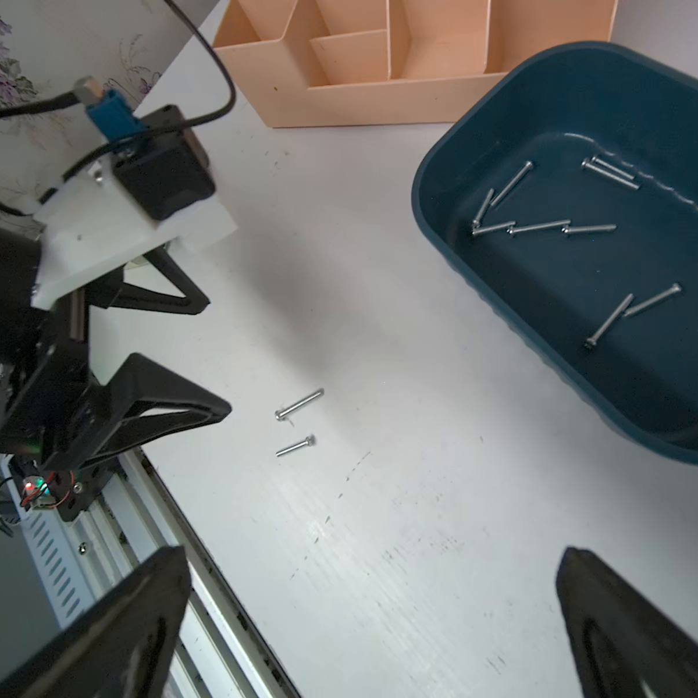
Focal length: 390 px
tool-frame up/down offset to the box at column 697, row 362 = Down 1.1 inches.
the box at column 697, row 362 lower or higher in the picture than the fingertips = Higher.
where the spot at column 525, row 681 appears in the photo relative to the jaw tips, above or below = Below.
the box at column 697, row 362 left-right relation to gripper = Right.
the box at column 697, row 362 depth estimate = 9.4 inches.
